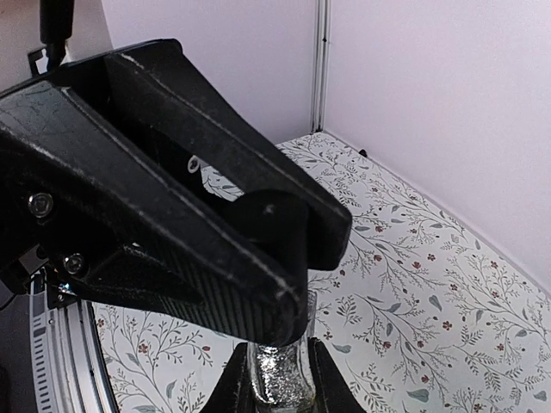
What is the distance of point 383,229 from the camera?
1.786ft

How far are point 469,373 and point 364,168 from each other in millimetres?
525

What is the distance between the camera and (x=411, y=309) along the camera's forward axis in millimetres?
407

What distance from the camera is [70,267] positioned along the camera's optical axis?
0.063 m

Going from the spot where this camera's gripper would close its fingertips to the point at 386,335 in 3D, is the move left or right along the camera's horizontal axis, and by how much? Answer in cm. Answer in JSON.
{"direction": "right", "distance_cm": 15.8}

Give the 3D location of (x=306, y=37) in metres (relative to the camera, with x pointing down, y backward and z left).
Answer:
(-0.463, -0.719, -0.084)

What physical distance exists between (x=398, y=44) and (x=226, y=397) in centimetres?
69.8

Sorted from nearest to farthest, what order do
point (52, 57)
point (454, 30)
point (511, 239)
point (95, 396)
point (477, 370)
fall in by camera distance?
point (52, 57) < point (95, 396) < point (477, 370) < point (454, 30) < point (511, 239)

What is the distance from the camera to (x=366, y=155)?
2.549 feet

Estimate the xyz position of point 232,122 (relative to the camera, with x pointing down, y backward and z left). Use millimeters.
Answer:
(-18, -61, 9)

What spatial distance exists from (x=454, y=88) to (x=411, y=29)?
159 mm

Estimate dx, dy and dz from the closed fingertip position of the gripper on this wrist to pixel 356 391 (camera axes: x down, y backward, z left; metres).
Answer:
(0.189, -0.224, -0.103)

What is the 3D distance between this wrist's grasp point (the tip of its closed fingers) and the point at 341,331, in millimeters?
334

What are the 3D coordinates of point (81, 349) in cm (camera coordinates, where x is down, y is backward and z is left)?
(22.2, -34.2, 29.9)

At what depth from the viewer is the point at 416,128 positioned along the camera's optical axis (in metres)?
0.605

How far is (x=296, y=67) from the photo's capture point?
0.762 metres

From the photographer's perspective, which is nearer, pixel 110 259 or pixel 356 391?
pixel 110 259

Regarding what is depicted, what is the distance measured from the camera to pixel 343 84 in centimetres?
75.5

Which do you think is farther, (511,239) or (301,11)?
(301,11)

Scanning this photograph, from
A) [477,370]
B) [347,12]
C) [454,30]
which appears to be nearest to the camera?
[477,370]

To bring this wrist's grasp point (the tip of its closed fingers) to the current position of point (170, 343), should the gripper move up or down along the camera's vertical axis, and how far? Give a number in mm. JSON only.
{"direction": "down", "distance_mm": 147}

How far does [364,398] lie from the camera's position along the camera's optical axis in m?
0.307

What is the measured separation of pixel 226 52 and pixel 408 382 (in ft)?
2.431

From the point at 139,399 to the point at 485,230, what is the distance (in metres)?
0.698

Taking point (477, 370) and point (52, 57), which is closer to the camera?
point (52, 57)

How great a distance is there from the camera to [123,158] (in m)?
0.045

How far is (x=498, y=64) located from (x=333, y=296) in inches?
19.93
